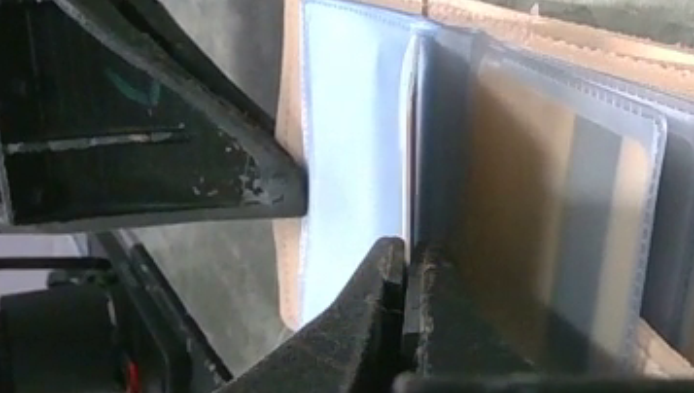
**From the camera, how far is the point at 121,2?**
~24.5 cm

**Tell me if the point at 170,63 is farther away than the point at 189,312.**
no

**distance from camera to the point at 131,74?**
~23.2 cm

